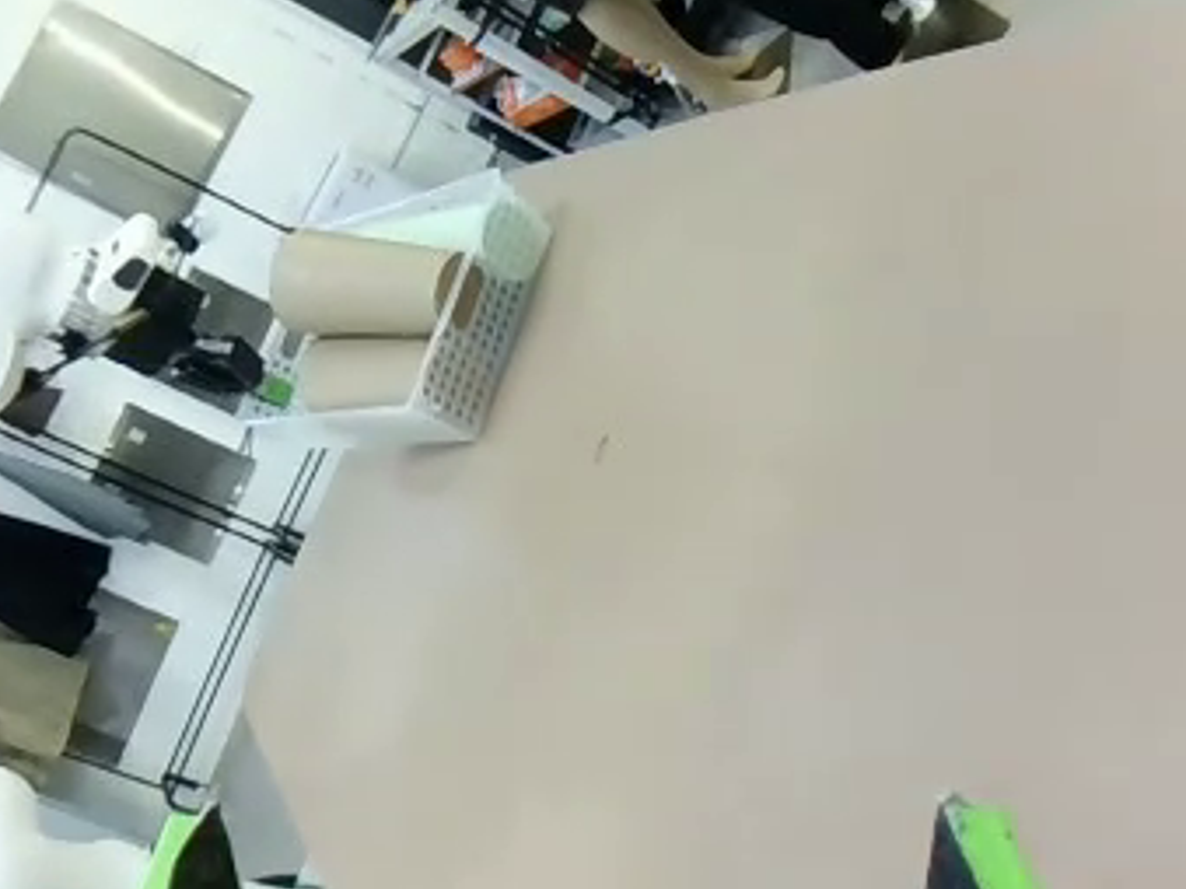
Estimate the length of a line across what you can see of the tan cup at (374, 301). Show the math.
Actual size ≈ 7.3 cm
Endpoints: (374, 243), (374, 334)
Apparent size = 334 - 243 = 91 px
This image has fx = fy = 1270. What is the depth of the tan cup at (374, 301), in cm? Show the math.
Depth = focal length · actual size / apparent size = 1270 · 7.3 / 91 = 101.9 cm
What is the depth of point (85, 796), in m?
4.120
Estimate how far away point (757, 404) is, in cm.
62.6
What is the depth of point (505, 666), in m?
0.750
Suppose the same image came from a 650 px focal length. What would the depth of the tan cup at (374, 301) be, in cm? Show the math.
Depth = focal length · actual size / apparent size = 650 · 7.3 / 91 = 52.1 cm
